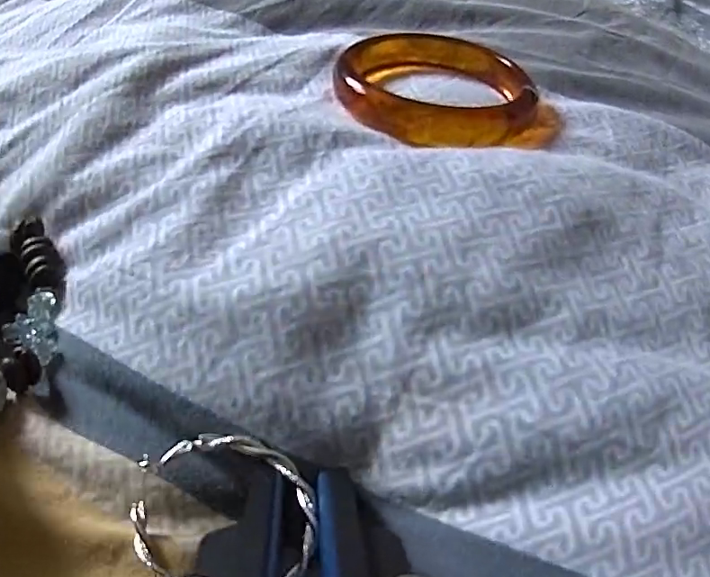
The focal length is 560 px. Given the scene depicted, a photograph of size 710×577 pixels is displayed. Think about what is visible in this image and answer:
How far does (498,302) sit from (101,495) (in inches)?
3.87

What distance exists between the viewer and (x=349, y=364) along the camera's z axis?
11.8 cm

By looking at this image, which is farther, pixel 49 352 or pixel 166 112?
pixel 166 112

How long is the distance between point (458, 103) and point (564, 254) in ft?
0.251

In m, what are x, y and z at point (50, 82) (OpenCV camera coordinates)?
(-0.122, -0.088, 0.191)

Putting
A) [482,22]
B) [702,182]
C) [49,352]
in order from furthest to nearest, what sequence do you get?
[482,22]
[702,182]
[49,352]

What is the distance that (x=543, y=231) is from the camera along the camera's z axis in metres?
0.146

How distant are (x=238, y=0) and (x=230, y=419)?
0.748ft

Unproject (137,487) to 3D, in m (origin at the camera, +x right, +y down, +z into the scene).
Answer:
(-0.042, 0.039, 0.097)

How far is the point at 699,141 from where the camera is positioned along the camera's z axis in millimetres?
191

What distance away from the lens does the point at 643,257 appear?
0.472ft

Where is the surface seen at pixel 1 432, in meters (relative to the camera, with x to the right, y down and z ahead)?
(-0.079, 0.031, 0.102)

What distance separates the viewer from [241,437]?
0.105 metres

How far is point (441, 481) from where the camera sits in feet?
0.331

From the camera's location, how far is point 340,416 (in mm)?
110

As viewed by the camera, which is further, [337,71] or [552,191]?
[337,71]

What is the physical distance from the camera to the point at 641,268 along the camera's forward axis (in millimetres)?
141

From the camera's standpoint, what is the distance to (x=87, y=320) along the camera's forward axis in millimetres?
123

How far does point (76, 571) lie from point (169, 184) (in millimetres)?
108

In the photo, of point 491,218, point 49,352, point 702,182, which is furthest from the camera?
point 702,182

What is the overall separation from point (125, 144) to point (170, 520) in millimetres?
122
